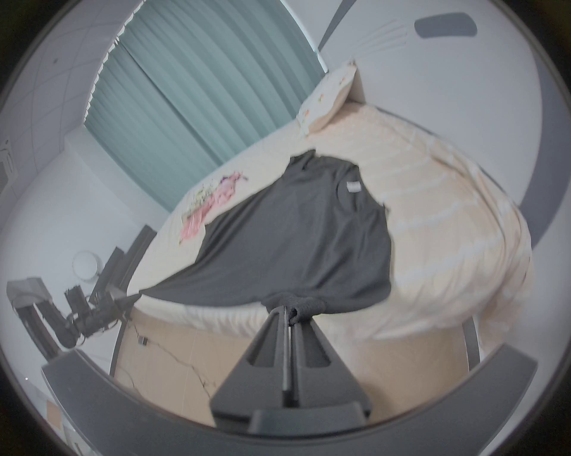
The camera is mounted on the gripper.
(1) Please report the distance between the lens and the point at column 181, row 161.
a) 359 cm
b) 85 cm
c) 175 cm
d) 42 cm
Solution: c) 175 cm
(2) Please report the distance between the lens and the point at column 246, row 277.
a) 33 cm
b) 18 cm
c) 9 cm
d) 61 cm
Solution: a) 33 cm
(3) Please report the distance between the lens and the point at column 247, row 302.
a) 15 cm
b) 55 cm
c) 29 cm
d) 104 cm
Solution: c) 29 cm
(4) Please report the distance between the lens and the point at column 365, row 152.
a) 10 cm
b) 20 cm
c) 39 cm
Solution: c) 39 cm
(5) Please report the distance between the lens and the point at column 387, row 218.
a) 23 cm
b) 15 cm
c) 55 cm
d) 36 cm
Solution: a) 23 cm
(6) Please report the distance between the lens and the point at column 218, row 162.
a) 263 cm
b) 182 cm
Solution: b) 182 cm
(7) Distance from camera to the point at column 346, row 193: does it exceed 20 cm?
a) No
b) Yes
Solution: b) Yes
